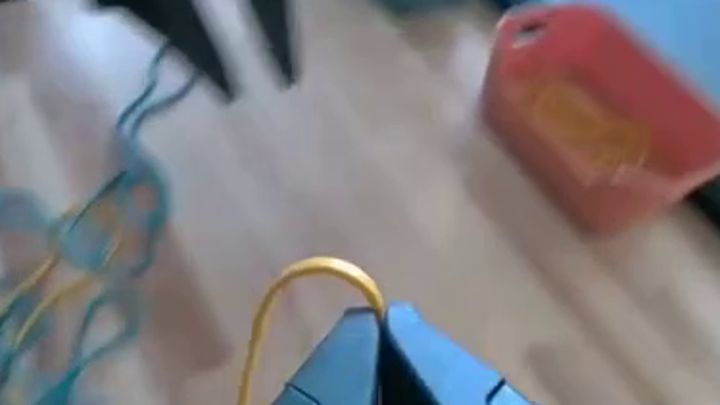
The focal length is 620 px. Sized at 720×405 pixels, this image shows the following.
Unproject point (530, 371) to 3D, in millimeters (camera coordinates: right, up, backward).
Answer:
(89, -89, -329)

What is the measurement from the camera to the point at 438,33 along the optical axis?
19.39 inches

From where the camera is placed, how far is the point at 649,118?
436 mm

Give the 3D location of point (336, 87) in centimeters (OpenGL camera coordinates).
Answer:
(-1.6, 7.9, -43.1)

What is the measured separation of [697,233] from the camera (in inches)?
16.46

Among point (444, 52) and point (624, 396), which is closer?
point (624, 396)

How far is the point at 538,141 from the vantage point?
1.302 ft

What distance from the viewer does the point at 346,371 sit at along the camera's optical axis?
0.247ft

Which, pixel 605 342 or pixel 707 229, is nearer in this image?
pixel 605 342

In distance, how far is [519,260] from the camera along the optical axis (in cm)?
37.4

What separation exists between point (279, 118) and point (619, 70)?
0.239 metres

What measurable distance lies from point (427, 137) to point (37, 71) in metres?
0.254

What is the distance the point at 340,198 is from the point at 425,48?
166 mm

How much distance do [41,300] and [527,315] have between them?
0.838ft

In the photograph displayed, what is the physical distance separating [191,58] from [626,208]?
0.871 ft

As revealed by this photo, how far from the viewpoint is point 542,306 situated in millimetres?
357

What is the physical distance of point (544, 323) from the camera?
1.148 ft

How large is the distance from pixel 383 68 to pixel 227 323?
229 mm

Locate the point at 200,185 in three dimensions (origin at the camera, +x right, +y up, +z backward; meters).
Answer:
(-0.093, 0.010, -0.357)

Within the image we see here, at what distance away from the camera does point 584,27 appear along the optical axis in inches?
17.71

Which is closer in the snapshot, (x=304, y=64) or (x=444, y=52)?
(x=304, y=64)

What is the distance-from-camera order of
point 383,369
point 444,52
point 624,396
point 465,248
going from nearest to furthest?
point 383,369, point 624,396, point 465,248, point 444,52

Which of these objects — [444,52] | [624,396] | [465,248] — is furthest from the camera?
[444,52]
